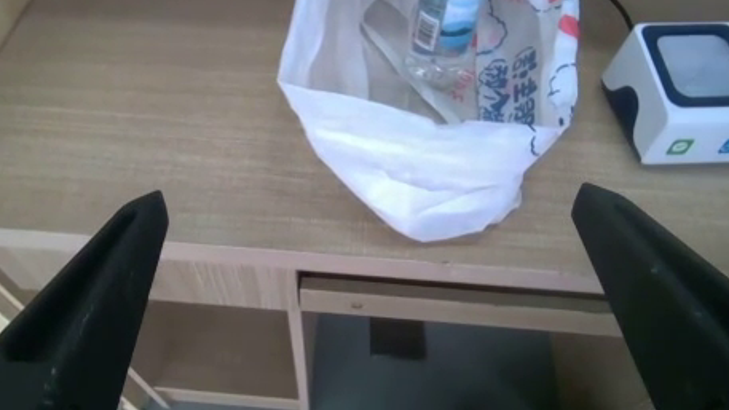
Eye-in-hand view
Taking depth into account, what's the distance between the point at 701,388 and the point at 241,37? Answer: Approximately 515 mm
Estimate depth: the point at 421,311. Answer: Approximately 507 mm
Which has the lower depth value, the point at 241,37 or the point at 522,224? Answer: The point at 522,224
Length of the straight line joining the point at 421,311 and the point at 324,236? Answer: Approximately 156 mm
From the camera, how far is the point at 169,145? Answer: Approximately 440 mm
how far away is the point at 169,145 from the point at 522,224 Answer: Approximately 295 mm
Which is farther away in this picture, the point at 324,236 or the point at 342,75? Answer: The point at 342,75
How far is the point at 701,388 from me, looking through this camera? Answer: Approximately 90 mm
